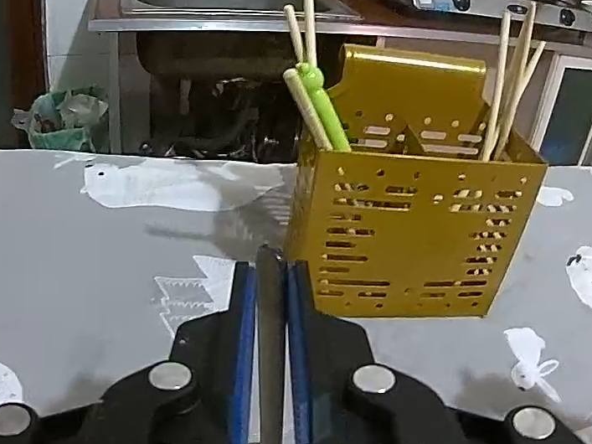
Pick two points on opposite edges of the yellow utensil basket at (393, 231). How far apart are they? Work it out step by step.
Actual span: about 17.8 cm
Edge pixels: (402, 316), (436, 60)
Span in the image = sqrt((436 - 402)^2 + (316 - 60)^2) = 258 px
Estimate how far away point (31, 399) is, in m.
0.246
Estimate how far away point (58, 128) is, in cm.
129.7
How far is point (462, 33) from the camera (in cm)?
113.8
